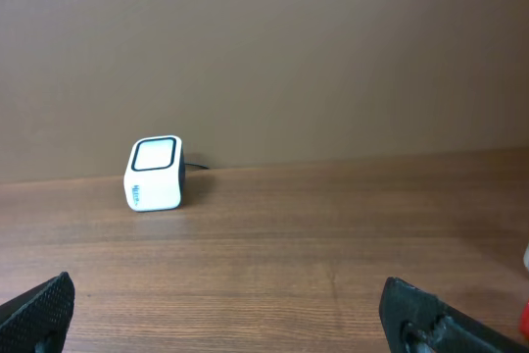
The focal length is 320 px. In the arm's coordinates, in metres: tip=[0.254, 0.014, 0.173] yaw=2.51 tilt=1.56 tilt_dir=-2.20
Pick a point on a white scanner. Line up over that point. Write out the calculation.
White scanner: at (157, 175)
Going straight down, the gripper lands: below the image
Offset right in the image ≈ -0.128 m
Offset up in the image ≈ 0.381 m
Image right, in the arm's axes = (cos(yaw), sin(yaw)) = (cos(2.51), sin(2.51)) = (-0.807, 0.590)
Image up, in the arm's axes = (-sin(yaw), cos(yaw)) = (-0.590, -0.807)
Move = offset right × image right + offset up × image up = -0.128 × (-0.807, 0.590) + 0.381 × (-0.590, -0.807) = (-0.121, -0.383) m
Target = tip + move = (0.254, 0.014) + (-0.121, -0.383) = (0.133, -0.369) m
Length of the move = √((-0.121)² + (-0.383)²) = 0.402 m
Lined up before the move (within 0.02 m)? 0.402 ≥ 0.02, so no
